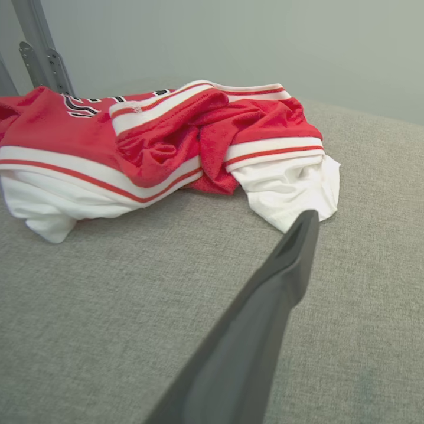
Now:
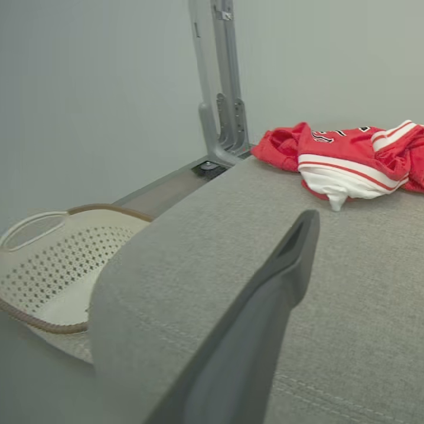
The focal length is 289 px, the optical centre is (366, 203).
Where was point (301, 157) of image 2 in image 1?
[1, 151]
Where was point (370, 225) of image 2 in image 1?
[109, 264]
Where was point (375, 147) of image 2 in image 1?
[116, 130]
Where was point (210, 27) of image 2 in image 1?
out of view
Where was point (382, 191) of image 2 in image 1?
[131, 204]
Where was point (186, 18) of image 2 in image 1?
out of view
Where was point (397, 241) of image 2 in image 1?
[149, 291]
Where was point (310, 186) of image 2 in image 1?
[8, 205]
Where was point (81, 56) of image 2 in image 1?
out of view
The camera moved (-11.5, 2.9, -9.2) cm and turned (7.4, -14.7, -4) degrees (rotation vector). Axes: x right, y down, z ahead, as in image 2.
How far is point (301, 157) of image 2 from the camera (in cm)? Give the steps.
In image 1: (1, 151)
Lens distortion: too large to triangulate
Depth by eye ≈ 32.6 cm
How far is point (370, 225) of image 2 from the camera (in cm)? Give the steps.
In image 1: (109, 264)
Lens distortion: too large to triangulate
Depth by eye ≈ 28.8 cm
